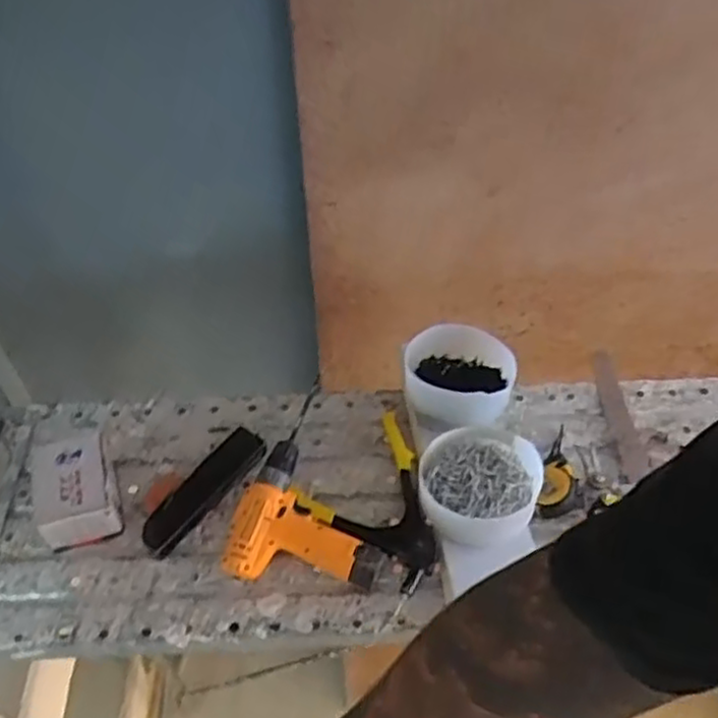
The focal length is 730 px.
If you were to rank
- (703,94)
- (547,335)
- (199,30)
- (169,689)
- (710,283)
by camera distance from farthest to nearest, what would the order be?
(169,689)
(547,335)
(710,283)
(199,30)
(703,94)

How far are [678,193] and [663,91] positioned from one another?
0.274 metres

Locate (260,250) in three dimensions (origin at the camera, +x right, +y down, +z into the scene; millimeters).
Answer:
(-184, -203, 1375)

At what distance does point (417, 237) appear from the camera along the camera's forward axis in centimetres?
126.1

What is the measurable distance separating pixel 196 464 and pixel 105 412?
0.173m

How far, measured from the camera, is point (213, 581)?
95.5cm

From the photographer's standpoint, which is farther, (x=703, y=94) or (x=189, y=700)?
(x=189, y=700)

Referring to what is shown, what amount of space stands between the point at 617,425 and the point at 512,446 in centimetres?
20.9

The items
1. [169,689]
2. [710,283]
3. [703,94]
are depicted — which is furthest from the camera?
[169,689]

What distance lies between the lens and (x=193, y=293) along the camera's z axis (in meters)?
1.469

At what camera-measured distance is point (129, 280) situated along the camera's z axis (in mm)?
1472

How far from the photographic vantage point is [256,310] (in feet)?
4.833

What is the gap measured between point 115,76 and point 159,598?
85.1 centimetres

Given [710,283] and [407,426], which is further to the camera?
[710,283]

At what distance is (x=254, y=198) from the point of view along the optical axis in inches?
51.39

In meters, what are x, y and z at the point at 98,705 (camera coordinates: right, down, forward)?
(-0.727, 0.966, 2.044)

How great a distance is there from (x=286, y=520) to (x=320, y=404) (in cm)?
25.2

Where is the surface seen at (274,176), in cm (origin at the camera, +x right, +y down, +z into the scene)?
(-14.6, -31.3, 125.7)

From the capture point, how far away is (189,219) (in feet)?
4.487

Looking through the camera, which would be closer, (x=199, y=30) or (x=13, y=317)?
(x=199, y=30)

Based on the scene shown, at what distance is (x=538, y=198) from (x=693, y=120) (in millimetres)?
268

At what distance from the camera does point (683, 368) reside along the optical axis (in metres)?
1.446

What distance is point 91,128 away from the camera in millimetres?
1316
